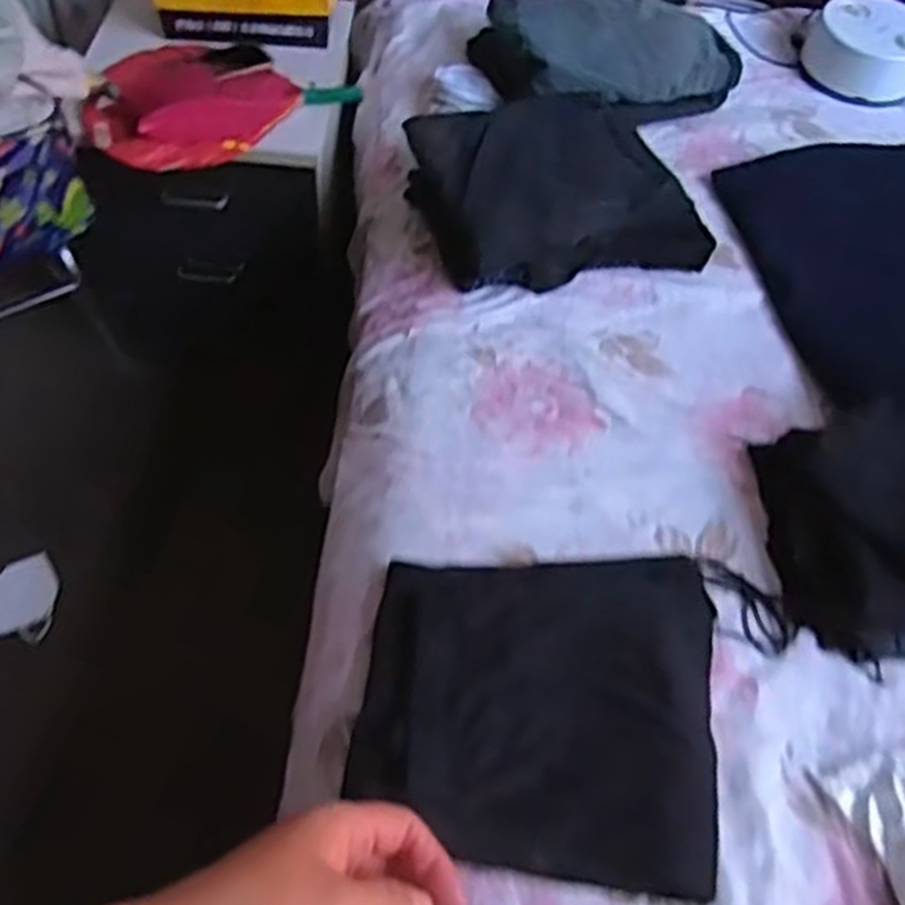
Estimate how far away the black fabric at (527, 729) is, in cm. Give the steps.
Endpoints: (344, 760), (717, 758)
True span ~ 35.7 cm
Span in the image = sqrt((717 - 344)**2 + (760 - 758)**2) = 373 px
Focal length ~ 900 px
Distance from the camera = focal length * true span / span in the image = 900 * 35.7 / 373 = 86.1 cm
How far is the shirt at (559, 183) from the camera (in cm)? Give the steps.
Endpoints: (419, 212), (675, 175)
True span ~ 36.7 cm
Span in the image = sqrt((675 - 419)**2 + (212 - 175)**2) = 259 px
Distance from the camera = focal length * true span / span in the image = 900 * 36.7 / 259 = 127.5 cm
